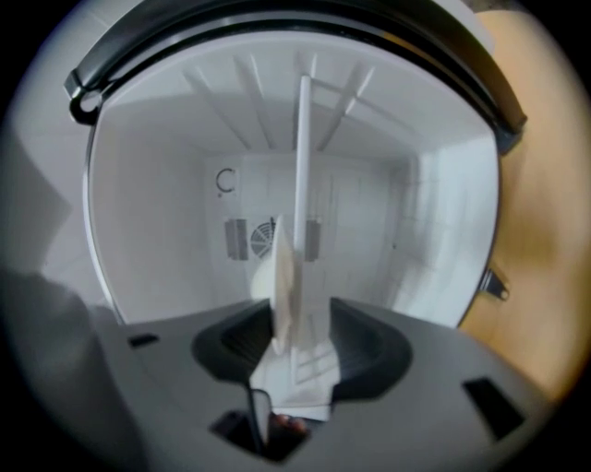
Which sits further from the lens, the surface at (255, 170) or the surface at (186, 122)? the surface at (255, 170)
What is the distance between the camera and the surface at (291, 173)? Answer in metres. roughly 0.24 m
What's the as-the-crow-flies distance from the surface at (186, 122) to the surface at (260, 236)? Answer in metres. roughly 0.21 m
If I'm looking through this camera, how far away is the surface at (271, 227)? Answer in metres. roughly 0.26 m
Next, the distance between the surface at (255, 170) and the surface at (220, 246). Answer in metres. roughly 0.17 m
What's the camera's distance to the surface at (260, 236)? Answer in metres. roughly 0.26 m
